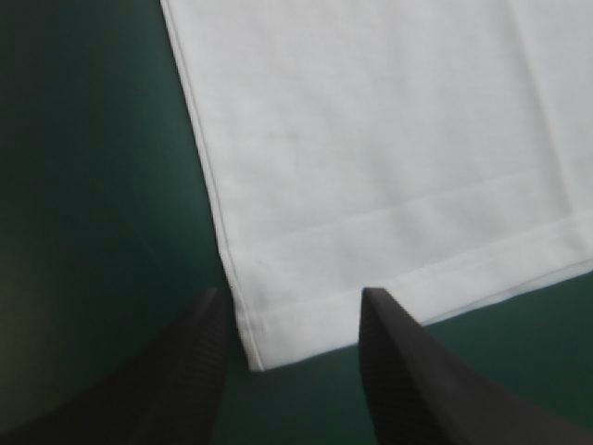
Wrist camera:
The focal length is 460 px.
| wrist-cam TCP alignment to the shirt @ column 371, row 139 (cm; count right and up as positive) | 3.3, 2.6 |
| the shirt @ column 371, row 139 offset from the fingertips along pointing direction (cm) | 9.5 |
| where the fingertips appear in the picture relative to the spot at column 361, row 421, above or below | above |
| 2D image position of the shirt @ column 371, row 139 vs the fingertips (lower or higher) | higher |
